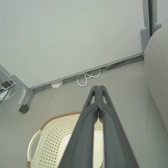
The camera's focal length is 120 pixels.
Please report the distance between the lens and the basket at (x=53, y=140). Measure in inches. 21.7 in.
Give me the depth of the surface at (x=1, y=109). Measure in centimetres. 109.3 cm.
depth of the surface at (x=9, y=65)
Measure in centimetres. 84.8 cm.
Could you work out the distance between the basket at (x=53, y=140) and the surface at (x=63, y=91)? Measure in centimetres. 40.9 cm.
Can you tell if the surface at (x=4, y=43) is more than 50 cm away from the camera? Yes.
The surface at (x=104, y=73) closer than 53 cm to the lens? No.
